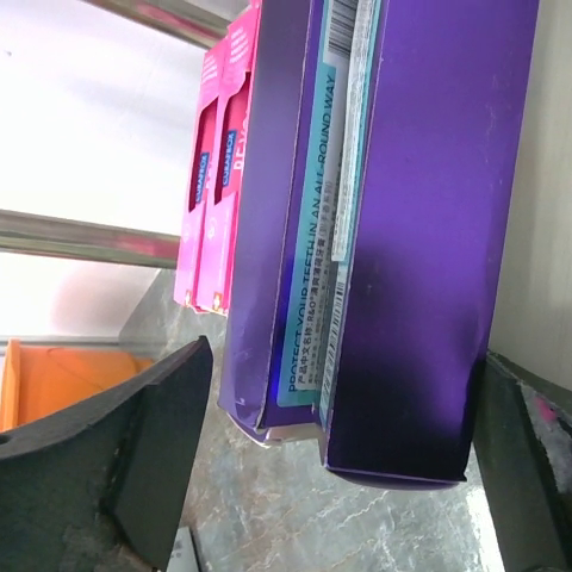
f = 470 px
**Question:** Suppose a half-photo thumbnail must exclude the part of the purple carton seen at (416, 277). Which half, left or right, should it show? Answer in JSON.
**Answer:** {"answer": "left"}

**Question:** Is it true that the part of the purple carton seen at (416, 277) is anywhere but the right half of the image? Answer in JSON.
**Answer:** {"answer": "no"}

